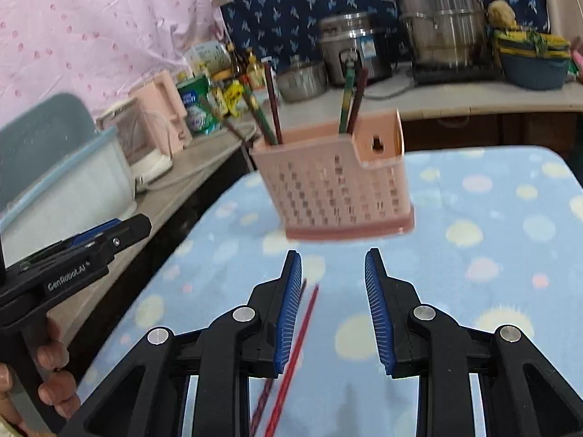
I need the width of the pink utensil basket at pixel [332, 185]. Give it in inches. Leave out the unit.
7.0

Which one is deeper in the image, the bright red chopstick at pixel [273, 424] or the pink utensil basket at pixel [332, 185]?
pink utensil basket

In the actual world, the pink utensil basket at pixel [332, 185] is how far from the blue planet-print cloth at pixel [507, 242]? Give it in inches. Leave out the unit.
8.9

